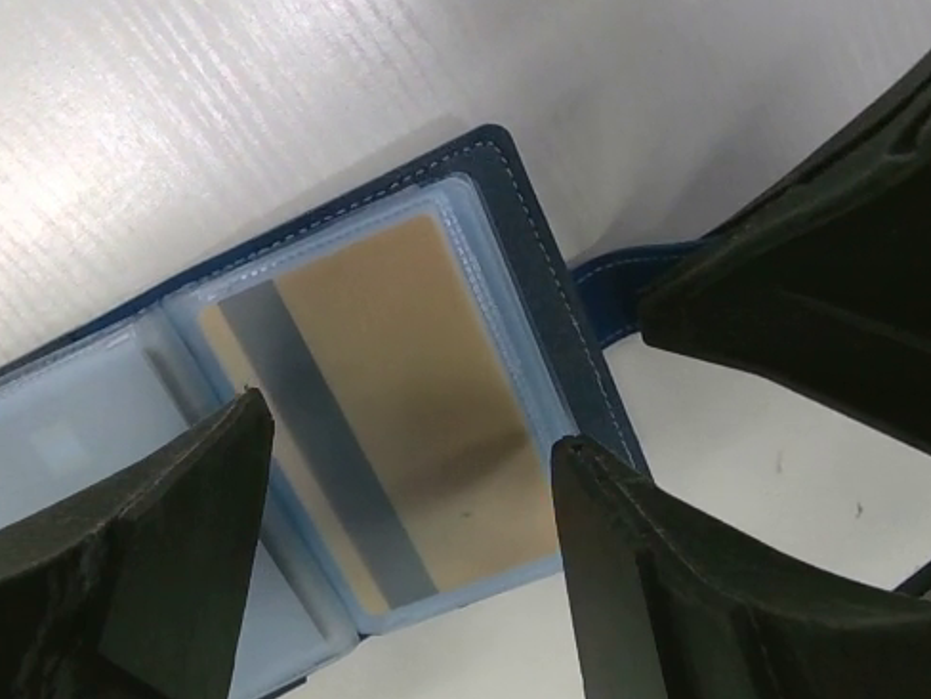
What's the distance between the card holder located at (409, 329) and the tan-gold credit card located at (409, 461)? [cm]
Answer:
3.0 centimetres.
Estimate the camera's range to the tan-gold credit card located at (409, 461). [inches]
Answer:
6.4 inches.
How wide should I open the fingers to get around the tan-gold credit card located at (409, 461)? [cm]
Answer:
5.2 centimetres.
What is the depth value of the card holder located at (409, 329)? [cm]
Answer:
15.4 centimetres.
